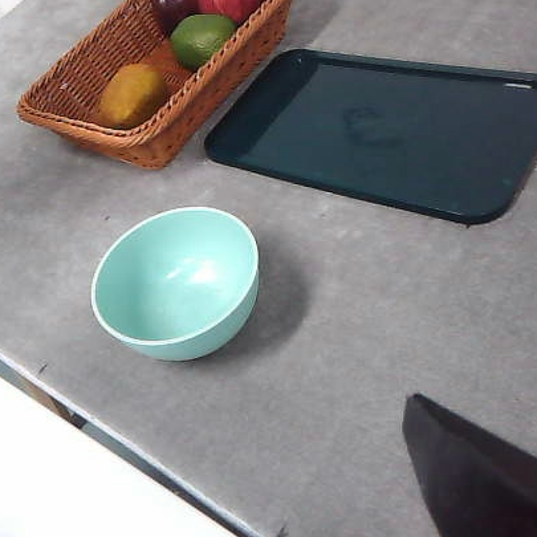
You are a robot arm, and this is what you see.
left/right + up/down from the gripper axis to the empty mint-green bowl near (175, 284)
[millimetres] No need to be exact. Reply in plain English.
It's 7 millimeters to the left and 105 millimeters down.
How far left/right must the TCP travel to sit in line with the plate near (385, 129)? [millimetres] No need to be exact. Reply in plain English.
Estimate: 168 millimeters to the right.
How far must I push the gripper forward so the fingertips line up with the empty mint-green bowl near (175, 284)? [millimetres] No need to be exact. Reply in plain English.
Close to 325 millimeters.
